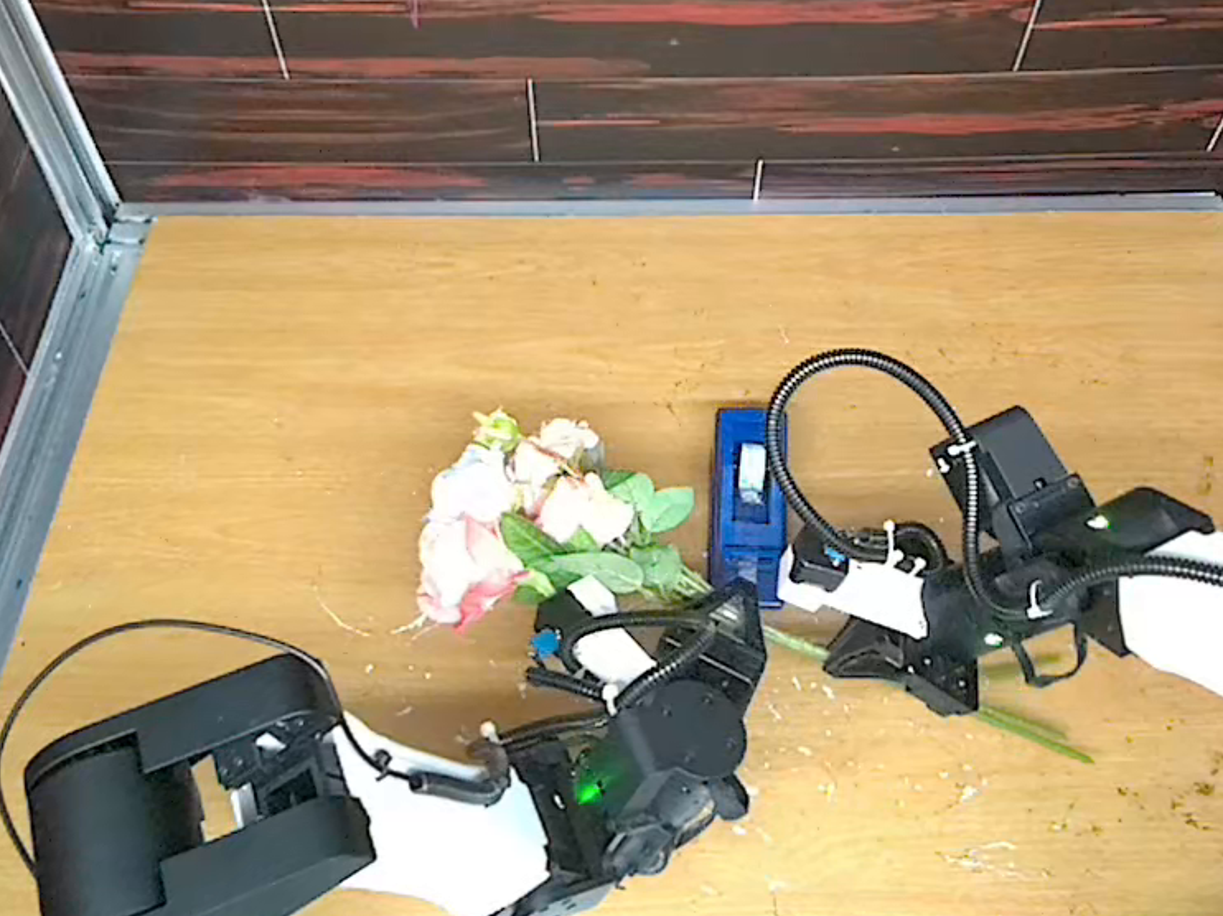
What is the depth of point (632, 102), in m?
1.14
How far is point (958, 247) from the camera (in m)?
1.18
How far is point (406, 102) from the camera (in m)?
1.15
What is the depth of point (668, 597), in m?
0.81
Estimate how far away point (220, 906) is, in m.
0.44
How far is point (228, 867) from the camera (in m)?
0.45
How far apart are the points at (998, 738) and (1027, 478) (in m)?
0.29
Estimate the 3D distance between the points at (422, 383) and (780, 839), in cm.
49.1
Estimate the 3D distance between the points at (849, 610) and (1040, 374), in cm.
44.8
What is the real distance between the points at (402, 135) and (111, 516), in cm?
43.6
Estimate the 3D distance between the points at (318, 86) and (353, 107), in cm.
3.7
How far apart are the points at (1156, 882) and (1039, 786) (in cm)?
9.2
